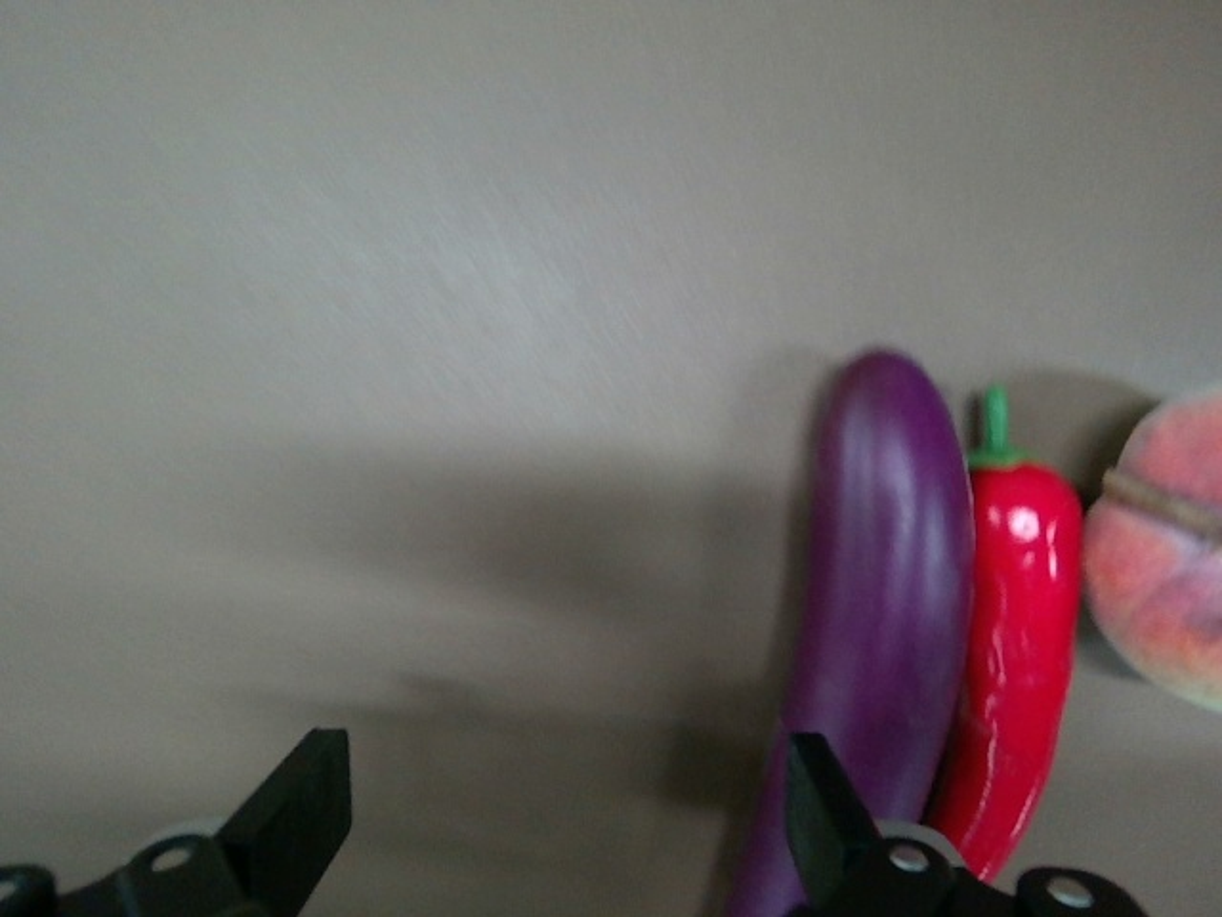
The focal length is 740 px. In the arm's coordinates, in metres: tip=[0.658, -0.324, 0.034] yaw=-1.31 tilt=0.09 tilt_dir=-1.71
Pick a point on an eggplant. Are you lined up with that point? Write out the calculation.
Eggplant: at (881, 654)
Where the gripper would land: (567, 672)
Error right in the picture ≈ 0.075 m
Error up in the picture ≈ 0.014 m
Picture right, in the arm's axes = (cos(yaw), sin(yaw)) = (cos(-1.31), sin(-1.31)) = (0.258, -0.966)
Picture up, in the arm's axes = (-sin(yaw), cos(yaw)) = (0.966, 0.258)
Move = error right × picture right + error up × picture up = 0.075 × (0.258, -0.966) + 0.014 × (0.966, 0.258) = (0.033, -0.069) m
Target = tip + move = (0.658, -0.324) + (0.033, -0.069) = (0.691, -0.393) m
Distance to move = √(0.033² + (-0.069)²) = 0.076 m
Lined up (within 0.02 m)? 0.076 ≥ 0.02, so no
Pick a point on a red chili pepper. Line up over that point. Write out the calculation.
Red chili pepper: at (1028, 514)
Where the gripper would land: (567, 672)
Error right in the picture ≈ 0.117 m
Error up in the picture ≈ 0.045 m
Picture right, in the arm's axes = (cos(yaw), sin(yaw)) = (cos(-1.31), sin(-1.31)) = (0.258, -0.966)
Picture up, in the arm's axes = (-sin(yaw), cos(yaw)) = (0.966, 0.258)
Move = error right × picture right + error up × picture up = 0.117 × (0.258, -0.966) + 0.045 × (0.966, 0.258) = (0.074, -0.101) m
Target = tip + move = (0.658, -0.324) + (0.074, -0.101) = (0.732, -0.425) m
Distance to move = √(0.074² + (-0.101)²) = 0.125 m
Lined up already (within 0.02 m)? 0.125 ≥ 0.02, so no
